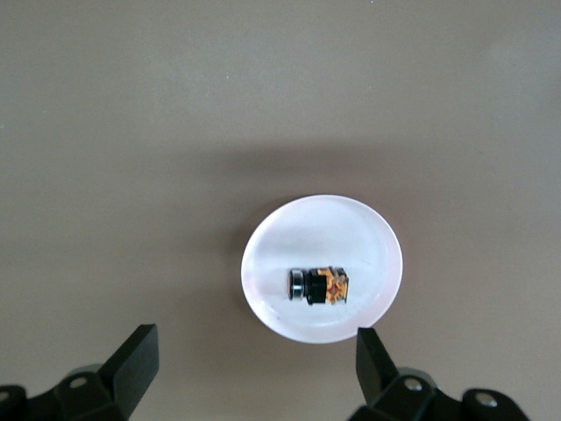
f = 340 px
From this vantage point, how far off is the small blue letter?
There isn't a small blue letter in this view.
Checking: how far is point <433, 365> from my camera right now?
45 cm
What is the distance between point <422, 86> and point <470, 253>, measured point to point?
21 cm
